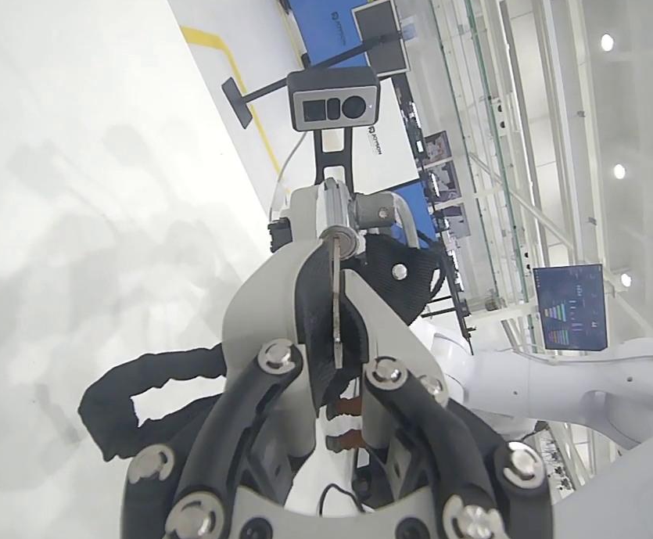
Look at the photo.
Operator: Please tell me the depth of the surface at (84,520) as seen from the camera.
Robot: 25.4 centimetres
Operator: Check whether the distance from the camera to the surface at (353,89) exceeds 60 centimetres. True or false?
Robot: False
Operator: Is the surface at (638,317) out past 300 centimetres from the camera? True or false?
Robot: True
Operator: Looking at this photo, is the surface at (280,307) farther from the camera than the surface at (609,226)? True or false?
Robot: False
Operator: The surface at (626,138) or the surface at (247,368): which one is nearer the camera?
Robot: The surface at (247,368)
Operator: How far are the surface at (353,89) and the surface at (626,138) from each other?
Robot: 483.5 centimetres
